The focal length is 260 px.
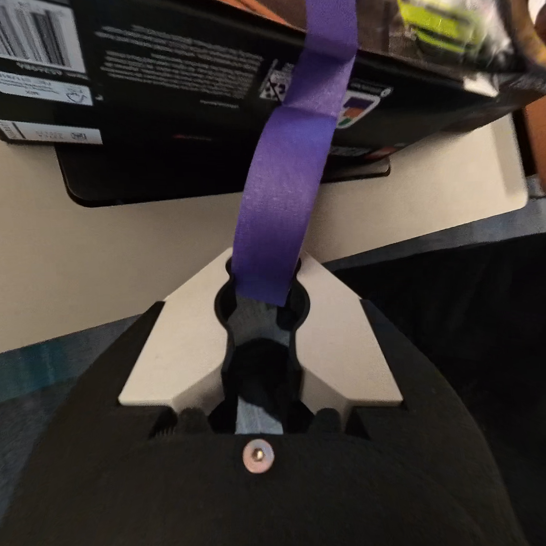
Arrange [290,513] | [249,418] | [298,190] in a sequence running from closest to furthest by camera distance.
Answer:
[290,513], [298,190], [249,418]

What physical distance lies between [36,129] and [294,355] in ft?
0.490

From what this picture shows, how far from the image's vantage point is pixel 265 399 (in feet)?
2.049

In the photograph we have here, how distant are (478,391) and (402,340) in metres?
0.193

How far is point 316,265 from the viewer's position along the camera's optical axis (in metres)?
0.114

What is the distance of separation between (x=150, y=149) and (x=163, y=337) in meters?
0.120

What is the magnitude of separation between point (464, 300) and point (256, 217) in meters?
0.269

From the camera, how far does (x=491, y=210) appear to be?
33.3cm

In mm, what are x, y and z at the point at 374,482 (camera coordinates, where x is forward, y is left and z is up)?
(47, -18, -37)

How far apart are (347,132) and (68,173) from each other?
164mm

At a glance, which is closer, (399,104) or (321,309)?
(321,309)

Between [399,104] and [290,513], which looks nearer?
[290,513]

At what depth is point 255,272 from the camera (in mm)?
106

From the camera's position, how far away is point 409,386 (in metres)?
0.067

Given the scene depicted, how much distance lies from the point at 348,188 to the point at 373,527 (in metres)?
0.221

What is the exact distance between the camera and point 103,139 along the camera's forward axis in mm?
133

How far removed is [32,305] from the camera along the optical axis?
0.411ft

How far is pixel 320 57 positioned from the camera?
0.346ft

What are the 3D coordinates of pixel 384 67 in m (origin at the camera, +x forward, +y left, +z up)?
(0.120, -0.050, 0.092)

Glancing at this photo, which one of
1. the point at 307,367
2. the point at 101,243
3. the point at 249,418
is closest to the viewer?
the point at 307,367

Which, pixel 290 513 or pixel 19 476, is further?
pixel 19 476

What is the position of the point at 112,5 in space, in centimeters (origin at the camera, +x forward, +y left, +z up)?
(7.3, 4.5, 7.5)

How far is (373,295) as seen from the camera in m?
0.386
